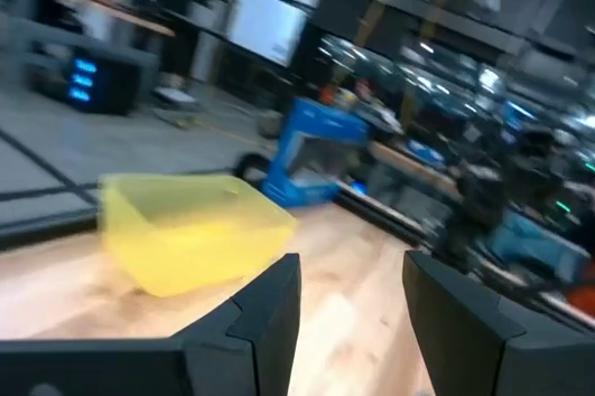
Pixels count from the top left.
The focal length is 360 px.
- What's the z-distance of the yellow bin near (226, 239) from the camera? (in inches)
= 13.8
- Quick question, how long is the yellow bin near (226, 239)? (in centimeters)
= 18.9
